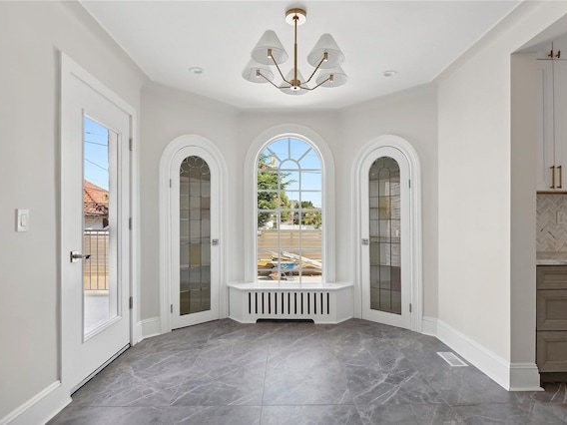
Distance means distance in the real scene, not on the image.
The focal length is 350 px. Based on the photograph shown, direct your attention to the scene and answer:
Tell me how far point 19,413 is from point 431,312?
3.29 m

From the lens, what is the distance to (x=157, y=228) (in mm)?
3490

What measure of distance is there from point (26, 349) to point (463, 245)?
10.3ft

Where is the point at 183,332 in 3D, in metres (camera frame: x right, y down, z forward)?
(-1.01, 1.22, 3.51)

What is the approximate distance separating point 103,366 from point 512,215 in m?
3.18

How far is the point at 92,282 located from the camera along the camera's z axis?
2.57 m

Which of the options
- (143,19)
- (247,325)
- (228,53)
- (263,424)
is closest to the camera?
(263,424)

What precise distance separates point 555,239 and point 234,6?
119 inches

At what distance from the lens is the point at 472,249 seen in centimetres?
279

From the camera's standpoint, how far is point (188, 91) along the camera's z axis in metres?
3.59

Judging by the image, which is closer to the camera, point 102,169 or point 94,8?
point 94,8

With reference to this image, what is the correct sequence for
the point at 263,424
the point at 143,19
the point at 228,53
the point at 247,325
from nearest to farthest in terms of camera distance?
the point at 263,424 → the point at 143,19 → the point at 228,53 → the point at 247,325

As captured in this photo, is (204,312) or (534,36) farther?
(204,312)

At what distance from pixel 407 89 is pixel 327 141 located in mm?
1061

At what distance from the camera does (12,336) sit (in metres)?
1.77

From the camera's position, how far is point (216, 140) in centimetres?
398

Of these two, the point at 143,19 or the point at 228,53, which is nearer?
the point at 143,19

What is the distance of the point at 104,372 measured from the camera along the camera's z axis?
2614mm

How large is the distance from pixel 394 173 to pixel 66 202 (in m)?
3.01

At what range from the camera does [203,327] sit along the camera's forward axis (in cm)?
367

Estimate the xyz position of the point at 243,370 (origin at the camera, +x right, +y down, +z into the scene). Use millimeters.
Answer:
(-307, 1207, 2639)

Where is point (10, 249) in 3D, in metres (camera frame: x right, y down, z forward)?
(-1.37, 0.19, 1.76)

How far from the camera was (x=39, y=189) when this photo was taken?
198 cm
